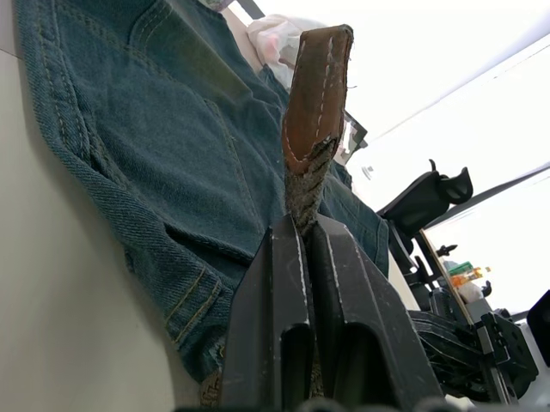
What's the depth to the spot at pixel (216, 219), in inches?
8.5 in

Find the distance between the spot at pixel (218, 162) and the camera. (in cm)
25.6 cm

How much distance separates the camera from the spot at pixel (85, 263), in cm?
12.4 cm

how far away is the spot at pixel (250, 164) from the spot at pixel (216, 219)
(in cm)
9.7 cm

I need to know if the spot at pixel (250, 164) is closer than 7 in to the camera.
no

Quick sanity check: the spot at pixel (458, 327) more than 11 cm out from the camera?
yes

